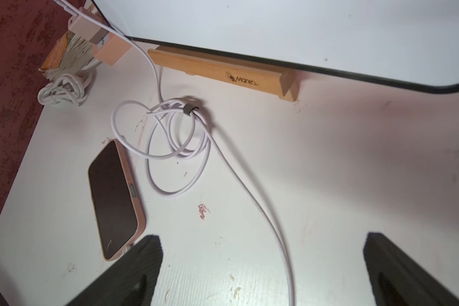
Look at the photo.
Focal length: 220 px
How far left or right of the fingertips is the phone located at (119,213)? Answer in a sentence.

With respect to the gripper tips, the lateral displacement of the phone located at (119,213) is 8 in left.

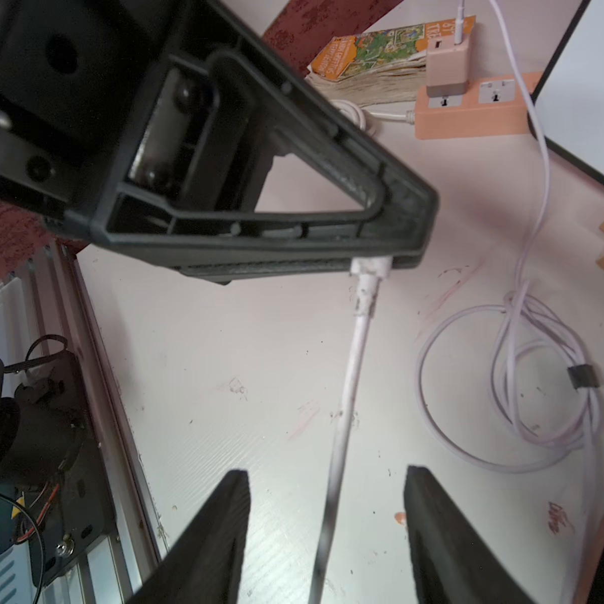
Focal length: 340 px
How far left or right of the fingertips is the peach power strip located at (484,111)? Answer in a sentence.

With respect to the gripper tips, the lateral displacement of the peach power strip located at (484,111) is 6 in right.

